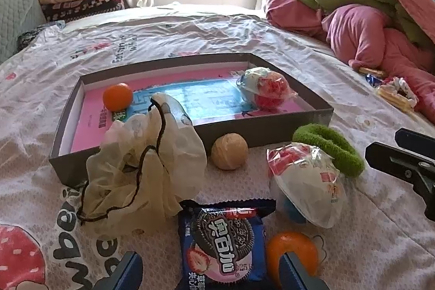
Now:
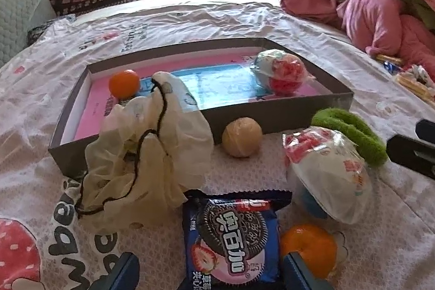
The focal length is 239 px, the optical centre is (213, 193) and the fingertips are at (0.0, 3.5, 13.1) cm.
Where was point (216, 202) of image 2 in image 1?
[207, 210]
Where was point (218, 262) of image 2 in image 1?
[211, 263]
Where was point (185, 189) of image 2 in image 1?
[180, 199]
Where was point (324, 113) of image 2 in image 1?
[305, 129]
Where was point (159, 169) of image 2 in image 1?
[159, 181]
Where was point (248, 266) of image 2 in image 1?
[237, 267]
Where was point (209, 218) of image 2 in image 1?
[201, 225]
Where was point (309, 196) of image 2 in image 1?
[290, 204]
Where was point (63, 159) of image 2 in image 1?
[64, 169]
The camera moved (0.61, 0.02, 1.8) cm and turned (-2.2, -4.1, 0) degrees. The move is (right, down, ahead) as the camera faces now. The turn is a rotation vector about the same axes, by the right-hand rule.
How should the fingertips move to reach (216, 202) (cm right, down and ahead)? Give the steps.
In image 1: (207, 210)
Lens distortion: small
With the camera's turn undone = (207, 210) rotated by (2.2, 4.1, 0) degrees = (224, 201)
Disparity in x = 224 - 216 = 8 px, too small to triangulate
Depth ≈ 13.6 cm
Right of the camera = (x - centre x) * depth / focal length = (216 - 213) * 13.6 / 239 = 0.2 cm
Down from the camera = (y - centre y) * depth / focal length = (202 - 193) * 13.6 / 239 = 0.5 cm
From the fingertips = (right, down, depth) - fingertips = (0.2, 0.5, 13.6) - (0.0, 3.5, 13.1) = (0.2, -3.0, 0.5) cm
Between the fingers? no
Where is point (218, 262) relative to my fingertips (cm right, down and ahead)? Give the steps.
In image 1: (211, 263)
Lens distortion: small
With the camera's turn undone = (211, 263) rotated by (2.2, 4.1, 0) degrees = (228, 253)
Disparity in x = 228 - 218 = 10 px
Pixels from centre = 228 - 213 = 15 px
Depth = (focal length * move right - pixels from centre * move ahead) / disparity = (239 * 0.61 - 15 * 1.8) / 10 = (145.79 - 27) / 10 = 118.79 / 10 = 11.9 cm
Right of the camera = (x - centre x) * depth / focal length = (218 - 213) * 11.9 / 239 = 0.2 cm
Down from the camera = (y - centre y) * depth / focal length = (262 - 193) * 11.9 / 239 = 3.4 cm
From the fingertips = (right, down, depth) - fingertips = (0.2, 3.4, 11.9) - (0.0, 3.5, 13.1) = (0.2, -0.1, -1.2) cm
Between the fingers? yes
